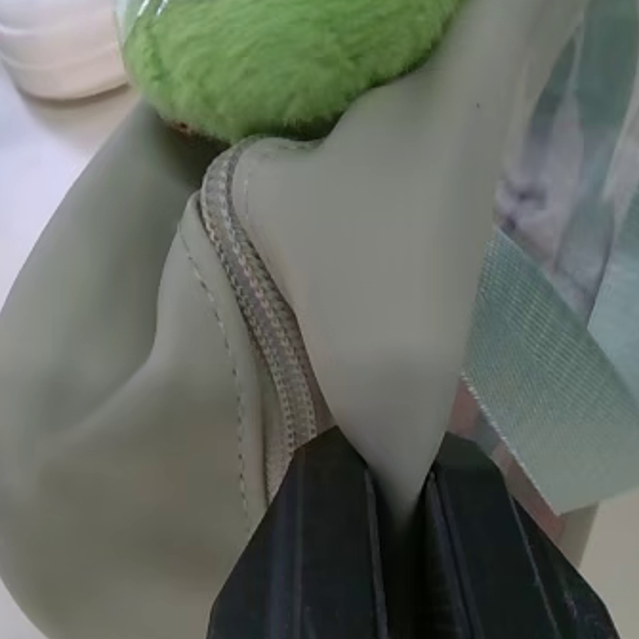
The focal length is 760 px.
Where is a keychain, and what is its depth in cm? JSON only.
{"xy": [309, 23], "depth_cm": 9.7}
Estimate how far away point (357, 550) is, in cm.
6.8
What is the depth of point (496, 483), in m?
0.079
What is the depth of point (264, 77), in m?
0.099
